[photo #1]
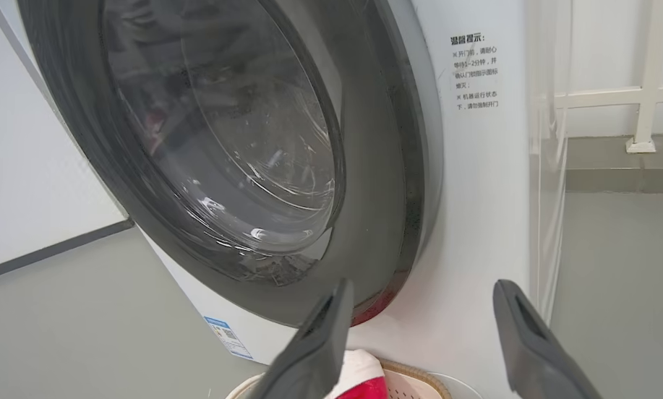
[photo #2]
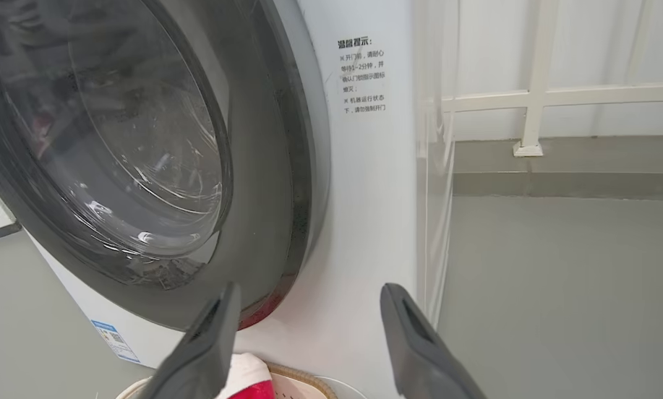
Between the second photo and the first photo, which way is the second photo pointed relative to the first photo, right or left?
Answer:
Right.
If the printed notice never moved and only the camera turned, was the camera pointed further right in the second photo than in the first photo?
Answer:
Yes.
